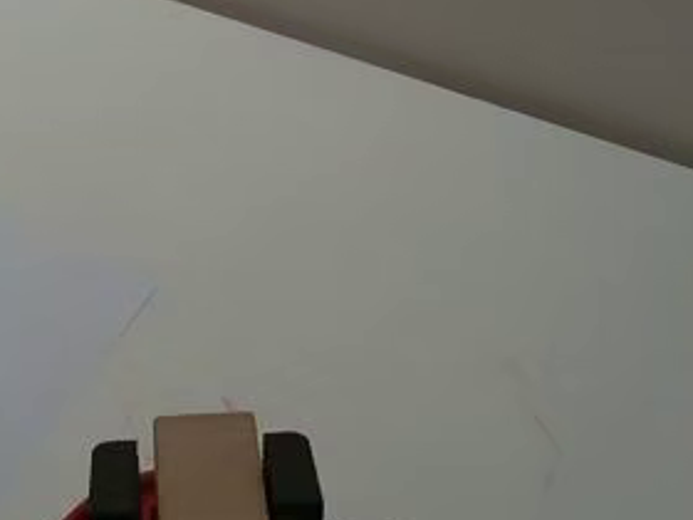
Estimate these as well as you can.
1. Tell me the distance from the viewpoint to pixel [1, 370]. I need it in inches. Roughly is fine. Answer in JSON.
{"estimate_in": 9}
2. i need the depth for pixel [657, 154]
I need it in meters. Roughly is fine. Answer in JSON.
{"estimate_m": 0.39}
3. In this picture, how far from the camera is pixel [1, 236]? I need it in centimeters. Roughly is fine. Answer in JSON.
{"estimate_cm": 25}
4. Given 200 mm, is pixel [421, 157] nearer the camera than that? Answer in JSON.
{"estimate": false}
